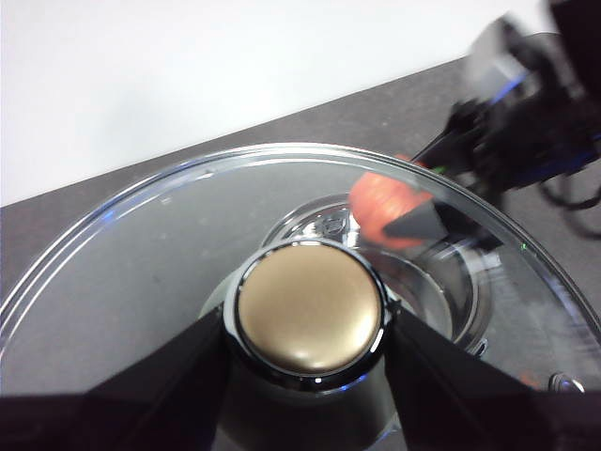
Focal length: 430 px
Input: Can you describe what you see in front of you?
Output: A clear lid with a black-rimmed tan knob fills much of the view, with a shiny metal pot visible through it. At the upper right, a black gripper is by a reddish-orange object near the pot. The surface below is grey, and the area beyond it is white.
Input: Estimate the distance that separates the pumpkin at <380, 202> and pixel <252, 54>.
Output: 0.656 metres.
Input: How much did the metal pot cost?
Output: I can't tell from the photo.
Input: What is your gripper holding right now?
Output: The knob of a clear lid.
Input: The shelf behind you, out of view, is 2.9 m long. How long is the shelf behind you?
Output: 2.9 m
